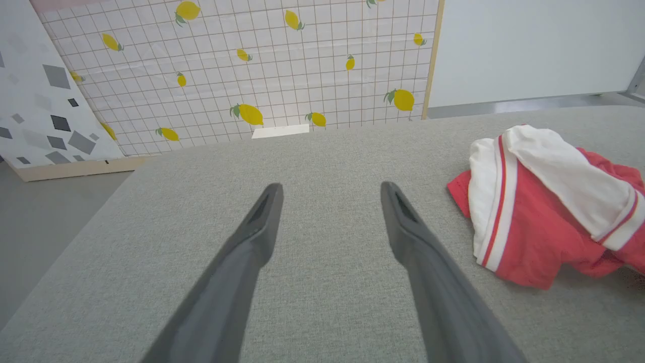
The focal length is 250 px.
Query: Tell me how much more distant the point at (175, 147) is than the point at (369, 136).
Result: 23.5 in
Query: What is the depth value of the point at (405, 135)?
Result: 16.5 in
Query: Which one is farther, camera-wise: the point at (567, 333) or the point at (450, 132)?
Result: the point at (450, 132)
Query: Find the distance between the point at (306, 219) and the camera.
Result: 11.0 in
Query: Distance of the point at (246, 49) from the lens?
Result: 32.3 in
